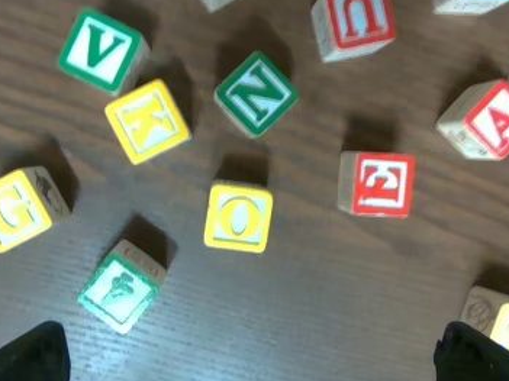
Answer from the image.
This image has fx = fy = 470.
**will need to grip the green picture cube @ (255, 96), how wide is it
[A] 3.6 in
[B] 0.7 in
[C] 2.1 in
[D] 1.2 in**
[D] 1.2 in

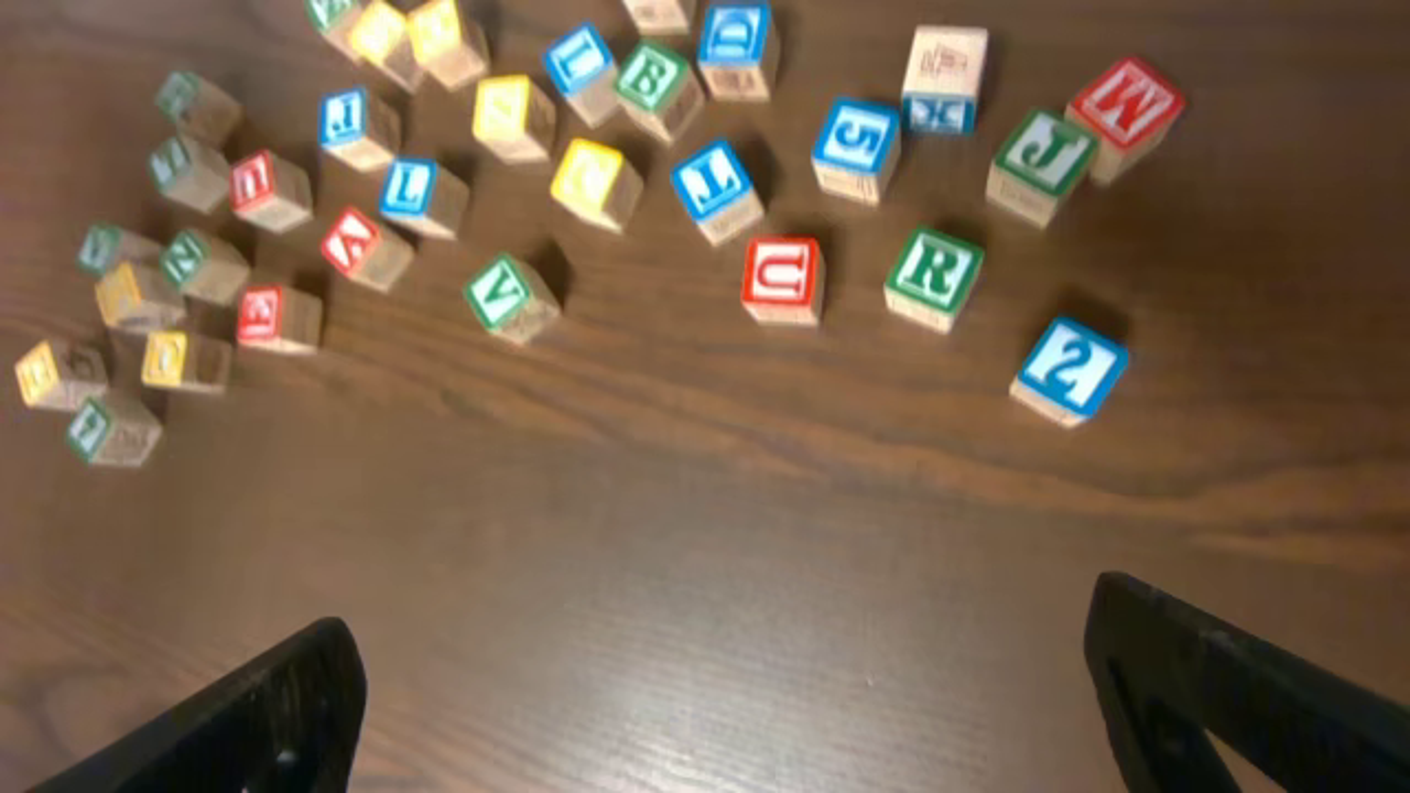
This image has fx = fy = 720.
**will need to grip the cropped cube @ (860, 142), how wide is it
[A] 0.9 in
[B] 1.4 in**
[B] 1.4 in

